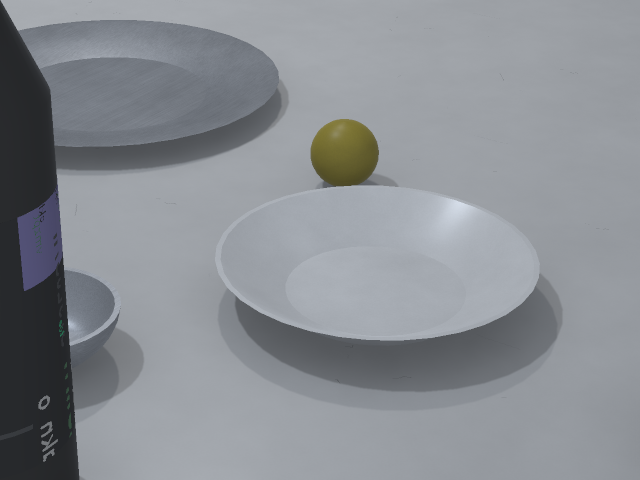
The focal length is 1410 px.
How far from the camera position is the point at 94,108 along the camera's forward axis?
0.979 m

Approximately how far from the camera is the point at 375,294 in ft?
2.482

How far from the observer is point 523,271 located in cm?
74.7

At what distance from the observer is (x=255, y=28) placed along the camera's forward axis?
1.145 meters

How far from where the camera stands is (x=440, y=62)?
108.4 cm

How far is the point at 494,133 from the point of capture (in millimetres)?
964

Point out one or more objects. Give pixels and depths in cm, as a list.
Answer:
- plate [377,263]: 78.7 cm

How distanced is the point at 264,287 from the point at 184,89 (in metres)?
0.303

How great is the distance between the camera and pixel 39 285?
52.9 centimetres

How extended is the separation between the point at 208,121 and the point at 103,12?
280mm

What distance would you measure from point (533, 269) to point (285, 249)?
0.141 metres

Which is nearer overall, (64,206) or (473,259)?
(473,259)

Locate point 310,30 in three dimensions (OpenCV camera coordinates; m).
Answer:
(-0.008, -0.170, 1.144)

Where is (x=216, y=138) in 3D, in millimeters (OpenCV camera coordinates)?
(-70, -68, 947)

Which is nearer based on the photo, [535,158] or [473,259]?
[473,259]

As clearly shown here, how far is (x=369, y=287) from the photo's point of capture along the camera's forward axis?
2.504 ft

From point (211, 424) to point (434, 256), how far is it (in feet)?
0.647

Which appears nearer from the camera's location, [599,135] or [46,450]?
[46,450]
